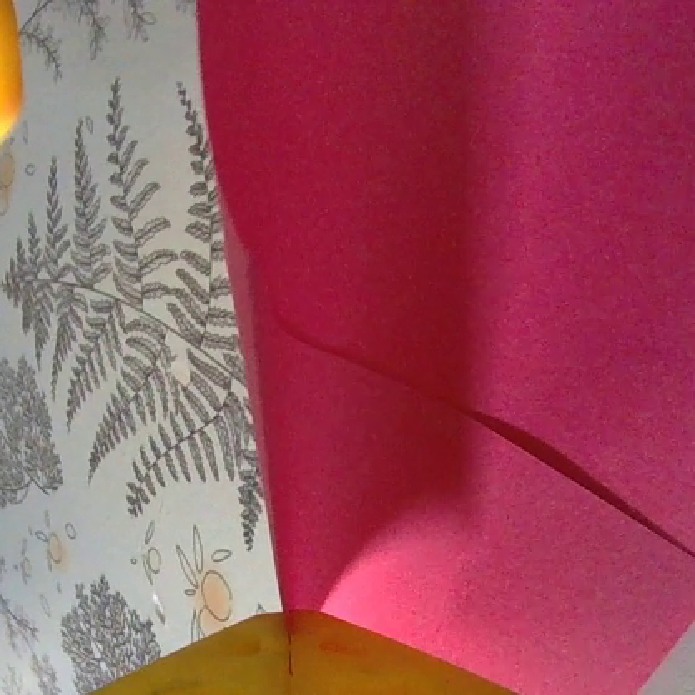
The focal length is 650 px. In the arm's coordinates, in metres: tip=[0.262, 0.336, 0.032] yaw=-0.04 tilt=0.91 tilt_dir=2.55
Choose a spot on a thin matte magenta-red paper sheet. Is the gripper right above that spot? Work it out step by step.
Thin matte magenta-red paper sheet: pixel (491, 250)
Going straight down, the gripper lands at: (369, 615)
Offset right in the picture ≈ 0.024 m
Offset up in the picture ≈ 0.055 m
Picture right, in the arm's axes = (cos(yaw), sin(yaw)) = (cos(-0.04), sin(-0.04)) = (0.999, -0.040)
Picture up, in the arm's axes = (-sin(yaw), cos(yaw)) = (0.040, 0.999)
Move = offset right × picture right + offset up × picture up = 0.024 × (0.999, -0.040) + 0.055 × (0.040, 0.999) = (0.026, 0.054) m
New position = tip + move = (0.262, 0.336) + (0.026, 0.054) = (0.288, 0.390) m
Distance to move = √(0.026² + 0.054²) = 0.060 m
Lined up (within 0.02 m)? 0.060 ≥ 0.02, so no
